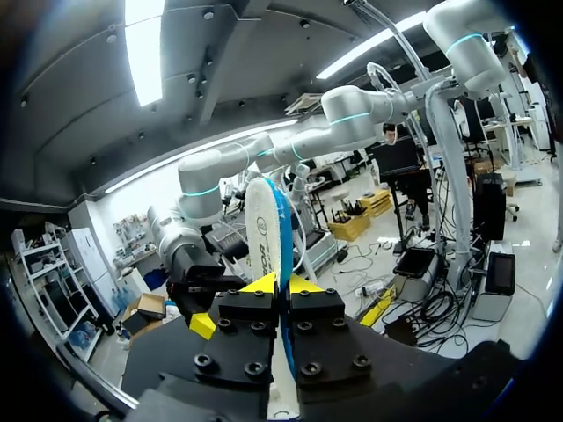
**I need to know: is the surface at (x=288, y=126) nearer the camera than the insole located at (x=266, y=224) is?
a) No b) Yes**
a

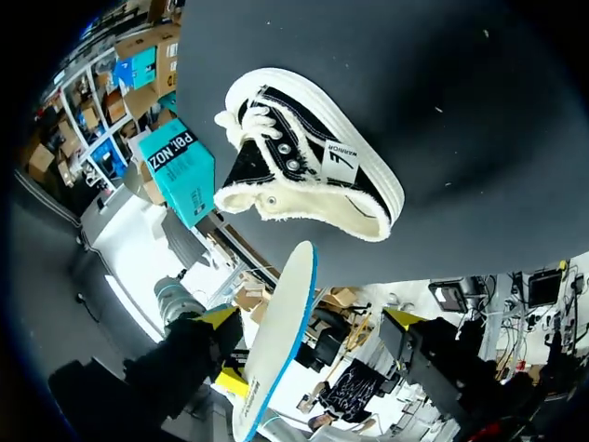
**I need to know: is the shoe located at (x=314, y=156) nearer the camera than the surface at (x=187, y=280) is?
a) No b) Yes**
b

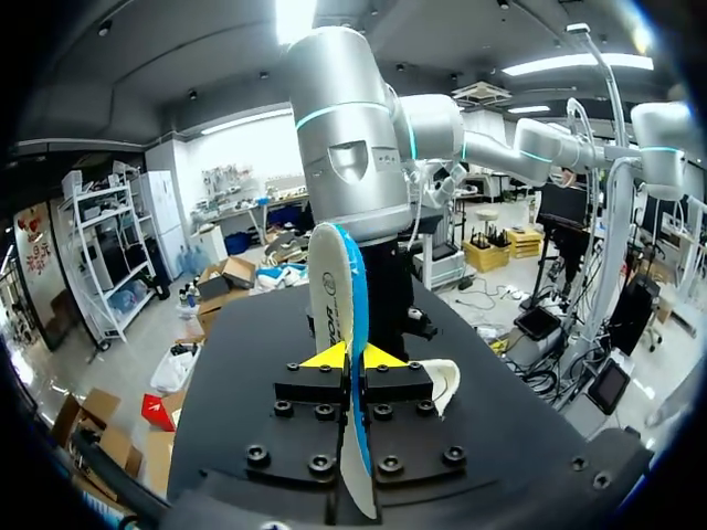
**I need to know: is the surface at (x=463, y=198) nearer the camera than the surface at (x=231, y=179) is?
a) Yes b) No**
a

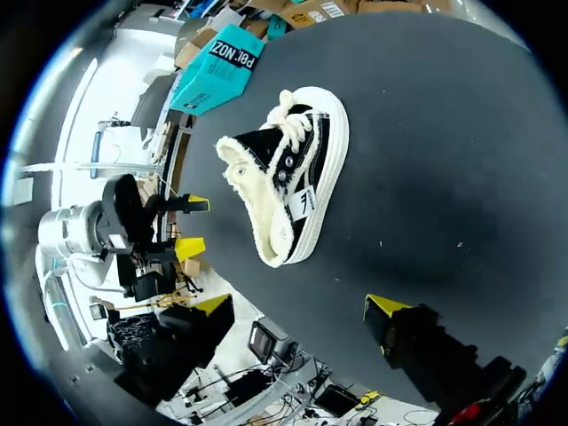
**I need to know: is the shoe located at (x=288, y=177) nearer the camera than the surface at (x=280, y=308) is?
a) Yes b) No**
a

